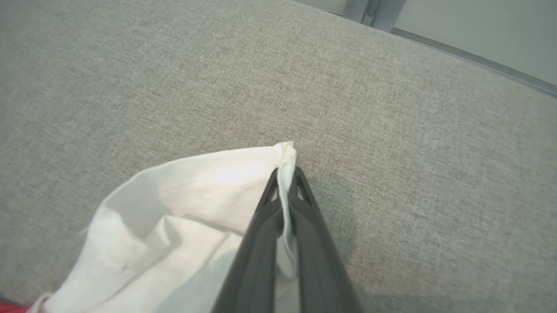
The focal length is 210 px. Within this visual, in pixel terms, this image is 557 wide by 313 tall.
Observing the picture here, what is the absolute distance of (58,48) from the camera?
0.448 feet

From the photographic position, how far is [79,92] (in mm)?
141

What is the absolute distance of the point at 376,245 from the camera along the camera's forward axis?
0.100 metres

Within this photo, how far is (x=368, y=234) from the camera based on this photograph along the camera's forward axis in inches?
4.00

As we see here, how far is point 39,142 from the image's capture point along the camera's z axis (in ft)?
0.462

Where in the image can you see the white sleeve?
(196, 191)

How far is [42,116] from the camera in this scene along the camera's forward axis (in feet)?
0.478
